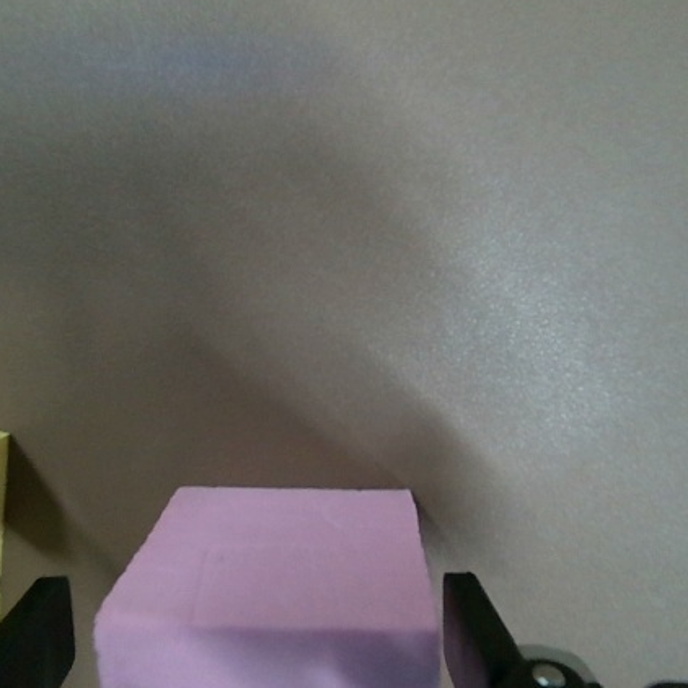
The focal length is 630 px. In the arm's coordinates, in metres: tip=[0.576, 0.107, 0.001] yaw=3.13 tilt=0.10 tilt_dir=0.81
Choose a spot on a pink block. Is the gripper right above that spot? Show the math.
Pink block: at (273, 620)
Spot straight below the gripper: (261, 570)
Offset right in the picture ≈ 0.009 m
Offset up in the picture ≈ 0.023 m, after correcting for the viewing angle (in raw pixels, the point is below the landing spot)
Picture right, in the arm's axes = (cos(yaw), sin(yaw)) = (cos(3.13), sin(3.13)) = (-1.000, 0.012)
Picture up, in the arm's axes = (-sin(yaw), cos(yaw)) = (-0.012, -1.000)
Move = offset right × picture right + offset up × picture up = 0.009 × (-1.000, 0.012) + 0.023 × (-0.012, -1.000) = (-0.009, -0.023) m
New position = tip + move = (0.576, 0.107) + (-0.009, -0.023) = (0.567, 0.084) m
Length of the move = √((-0.009)² + (-0.023)²) = 0.025 m
Lined up (within 0.02 m)? 0.025 ≥ 0.02, so no
